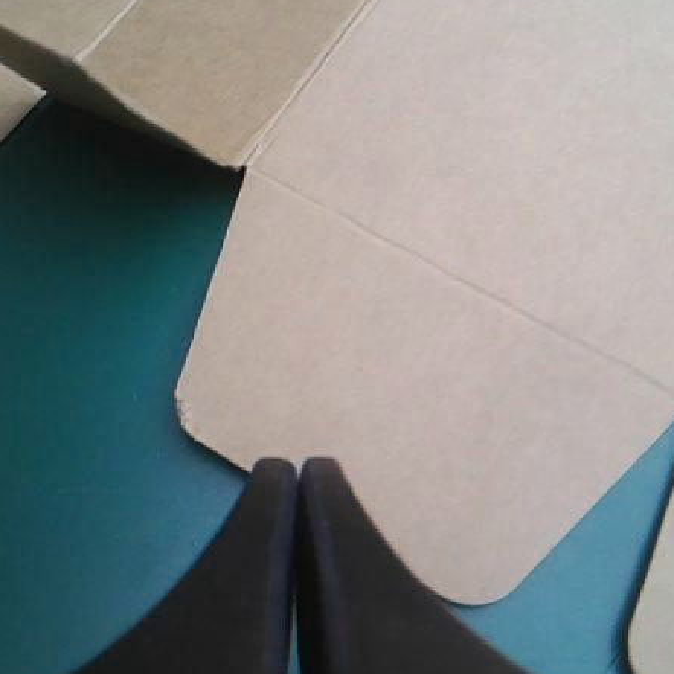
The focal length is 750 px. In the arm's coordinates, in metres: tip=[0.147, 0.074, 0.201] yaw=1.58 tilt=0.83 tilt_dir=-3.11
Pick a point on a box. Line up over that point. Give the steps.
Box: at (487, 212)
Going straight down, the gripper lands at: (295, 599)
Offset right in the image: about 0.071 m
Offset up in the image: about 0.140 m
Image right, in the arm's axes = (cos(yaw), sin(yaw)) = (cos(1.58), sin(1.58)) = (-0.009, 1.000)
Image up, in the arm's axes = (-sin(yaw), cos(yaw)) = (-1.000, -0.009)
Move = offset right * image right + offset up * image up = 0.071 * (-0.009, 1.000) + 0.140 * (-1.000, -0.009) = (-0.141, 0.070) m
New position = tip + move = (0.147, 0.074) + (-0.141, 0.070) = (0.006, 0.144) m
Distance to move = sqrt((-0.141)^2 + 0.070^2) = 0.157 m
Lined up already (within 0.02 m)? 0.157 >= 0.02, so no
